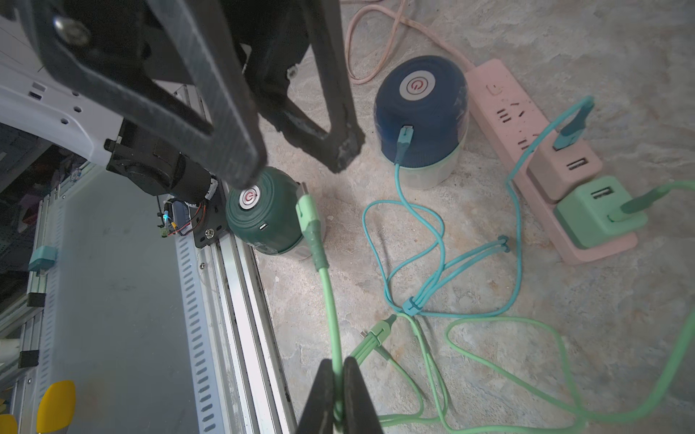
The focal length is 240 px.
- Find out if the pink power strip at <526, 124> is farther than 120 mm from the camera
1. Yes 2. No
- 1.
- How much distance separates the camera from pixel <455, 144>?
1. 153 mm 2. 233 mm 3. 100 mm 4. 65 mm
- 2.
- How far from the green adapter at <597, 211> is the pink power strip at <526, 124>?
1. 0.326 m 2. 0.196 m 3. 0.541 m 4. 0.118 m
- 4.
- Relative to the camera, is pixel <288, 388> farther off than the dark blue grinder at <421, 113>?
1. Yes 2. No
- 1.
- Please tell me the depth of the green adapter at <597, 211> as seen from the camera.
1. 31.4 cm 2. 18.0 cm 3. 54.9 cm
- 2.
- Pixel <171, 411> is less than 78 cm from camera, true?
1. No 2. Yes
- 2.
